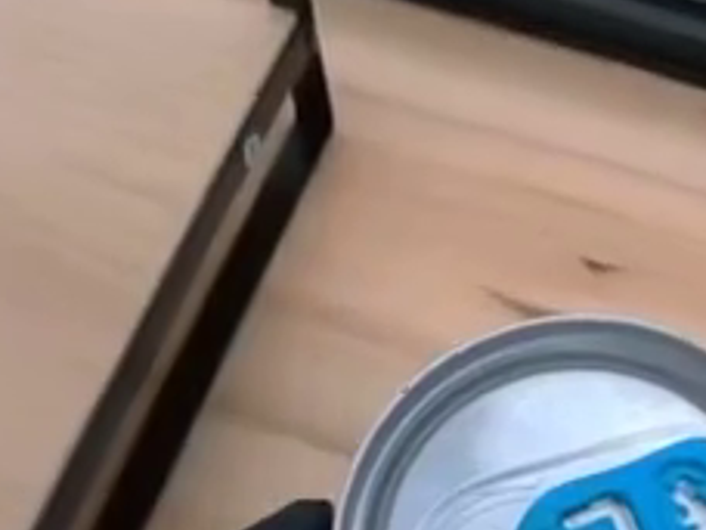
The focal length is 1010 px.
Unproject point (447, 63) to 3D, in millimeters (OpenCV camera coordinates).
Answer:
(28, -56, 289)

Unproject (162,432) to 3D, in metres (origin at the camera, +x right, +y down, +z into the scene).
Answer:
(-0.043, 0.039, 0.242)

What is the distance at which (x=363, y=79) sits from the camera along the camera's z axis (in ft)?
0.949

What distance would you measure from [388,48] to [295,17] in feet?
0.165

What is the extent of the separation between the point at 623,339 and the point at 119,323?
0.128 meters

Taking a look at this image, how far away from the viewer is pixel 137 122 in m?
0.236

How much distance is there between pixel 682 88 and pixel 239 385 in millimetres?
148

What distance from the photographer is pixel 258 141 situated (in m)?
0.242

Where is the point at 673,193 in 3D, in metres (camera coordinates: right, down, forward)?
(0.088, -0.020, 0.267)

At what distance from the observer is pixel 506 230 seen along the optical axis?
265mm

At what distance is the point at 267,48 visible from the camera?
0.245m

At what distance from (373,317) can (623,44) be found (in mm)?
107

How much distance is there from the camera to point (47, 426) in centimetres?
20.4

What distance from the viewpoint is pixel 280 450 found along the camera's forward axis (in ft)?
0.800

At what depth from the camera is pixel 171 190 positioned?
228mm

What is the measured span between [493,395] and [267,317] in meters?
0.154

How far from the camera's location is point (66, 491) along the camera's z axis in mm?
202

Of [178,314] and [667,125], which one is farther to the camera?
[667,125]
